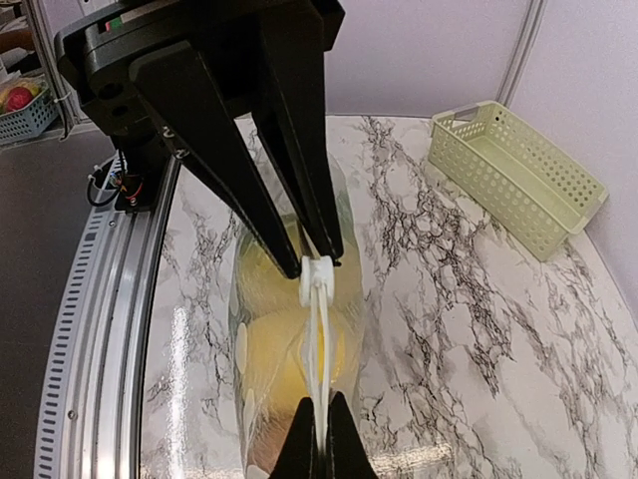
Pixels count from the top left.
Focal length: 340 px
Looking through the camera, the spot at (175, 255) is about 42.4cm away.
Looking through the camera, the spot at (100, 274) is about 39.7cm away.
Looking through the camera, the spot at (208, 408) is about 30.7cm away.
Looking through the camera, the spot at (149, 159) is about 48.9cm away.
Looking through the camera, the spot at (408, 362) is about 34.8cm away.
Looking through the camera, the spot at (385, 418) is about 30.9cm away.
